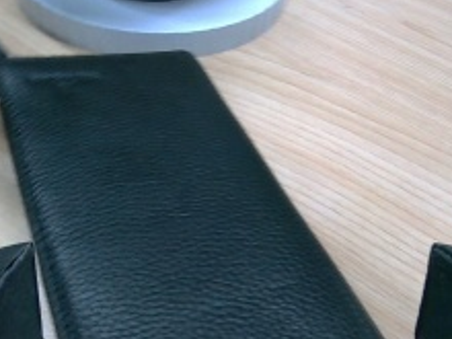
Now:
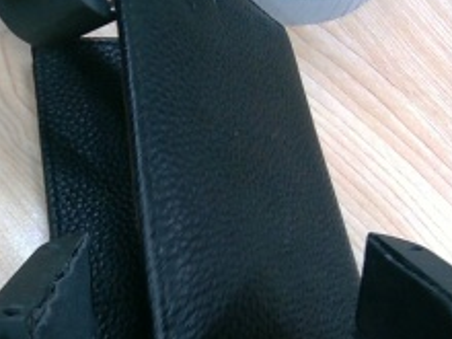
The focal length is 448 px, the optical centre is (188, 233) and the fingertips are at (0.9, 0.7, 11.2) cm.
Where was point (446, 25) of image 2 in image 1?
[346, 26]
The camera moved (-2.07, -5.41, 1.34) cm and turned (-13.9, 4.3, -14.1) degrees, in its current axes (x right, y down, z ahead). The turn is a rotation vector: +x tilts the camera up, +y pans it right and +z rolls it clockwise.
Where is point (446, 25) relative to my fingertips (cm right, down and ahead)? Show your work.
Match in image 1: (346, 26)
Lens distortion: small
With the camera's turn undone = (346, 26) rotated by (13.9, -4.3, 14.1) degrees = (394, -66)
Parallax in y = -66 - 25 = -91 px
Pixels from centre = -66 - 233 = -299 px
Depth = (focal length * move down - pixels from centre * move ahead) / parallax = (448 * (-5.41) - (-299) * 1.34) / (-91) = (-2423.68 - (-400.66)) / (-91) = -2023.02 / (-91) = 22.2 cm
Right of the camera ≈ 13.0 cm
Down from the camera ≈ -10.4 cm
Offset = (right, down, depth) - fingertips = (13.0, -10.4, 22.2) - (0.9, 0.7, 11.2) = (12.1, -11.1, 11.0) cm
Between the fingers? no
